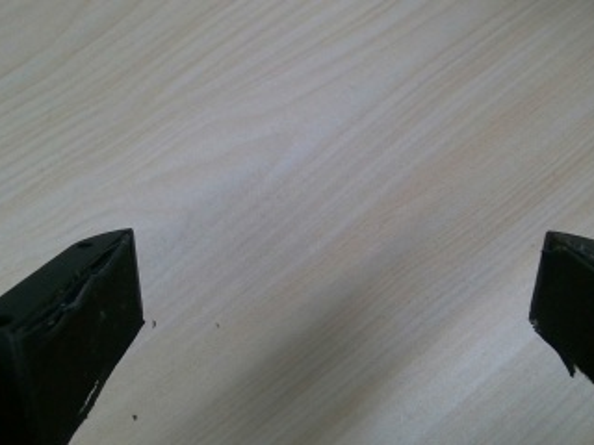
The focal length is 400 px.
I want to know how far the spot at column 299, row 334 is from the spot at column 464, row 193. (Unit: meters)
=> Around 0.096 meters.
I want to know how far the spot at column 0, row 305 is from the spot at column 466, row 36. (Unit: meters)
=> Around 0.222 meters.
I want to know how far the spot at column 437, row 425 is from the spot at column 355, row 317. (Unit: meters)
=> Around 0.050 meters.
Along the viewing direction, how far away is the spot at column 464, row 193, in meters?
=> Around 0.179 meters.
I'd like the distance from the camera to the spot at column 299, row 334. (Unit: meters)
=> Around 0.164 meters.
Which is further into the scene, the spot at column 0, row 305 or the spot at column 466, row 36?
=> The spot at column 466, row 36.
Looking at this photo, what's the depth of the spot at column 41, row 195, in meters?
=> Around 0.184 meters.
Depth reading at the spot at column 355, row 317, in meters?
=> Around 0.165 meters.
